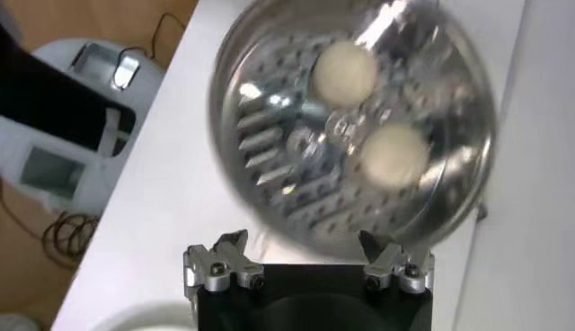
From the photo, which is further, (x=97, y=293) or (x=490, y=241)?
(x=490, y=241)

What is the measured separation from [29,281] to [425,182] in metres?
1.367

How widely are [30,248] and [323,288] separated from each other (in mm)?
1357

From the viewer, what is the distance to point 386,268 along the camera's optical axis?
15.6 centimetres

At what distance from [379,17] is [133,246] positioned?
1.547 feet

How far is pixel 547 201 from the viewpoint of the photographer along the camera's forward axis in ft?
1.404

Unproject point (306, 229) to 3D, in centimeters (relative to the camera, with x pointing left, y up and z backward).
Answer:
(-1.8, -7.2, -33.5)

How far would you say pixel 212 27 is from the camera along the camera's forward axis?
50.8cm

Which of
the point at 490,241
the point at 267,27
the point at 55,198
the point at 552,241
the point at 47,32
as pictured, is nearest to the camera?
the point at 267,27

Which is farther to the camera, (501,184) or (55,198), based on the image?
(55,198)

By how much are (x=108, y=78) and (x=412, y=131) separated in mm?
1092

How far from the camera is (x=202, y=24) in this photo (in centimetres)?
50.7

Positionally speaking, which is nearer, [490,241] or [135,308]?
[135,308]

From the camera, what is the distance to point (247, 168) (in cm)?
33.7

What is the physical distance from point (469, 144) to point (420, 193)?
3.02 inches

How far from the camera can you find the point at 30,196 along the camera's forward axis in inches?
36.04

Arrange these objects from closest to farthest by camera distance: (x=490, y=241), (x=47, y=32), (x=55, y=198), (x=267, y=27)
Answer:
(x=267, y=27) → (x=490, y=241) → (x=55, y=198) → (x=47, y=32)

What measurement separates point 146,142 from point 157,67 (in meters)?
0.663

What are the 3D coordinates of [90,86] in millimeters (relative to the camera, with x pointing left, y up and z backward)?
(614, 244, -892)

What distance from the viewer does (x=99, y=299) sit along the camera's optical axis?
1.414 ft

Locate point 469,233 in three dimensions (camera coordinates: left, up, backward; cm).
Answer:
(-31.6, -11.7, -51.6)

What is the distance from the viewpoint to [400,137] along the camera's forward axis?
12.68 inches

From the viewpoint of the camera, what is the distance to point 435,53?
0.347m
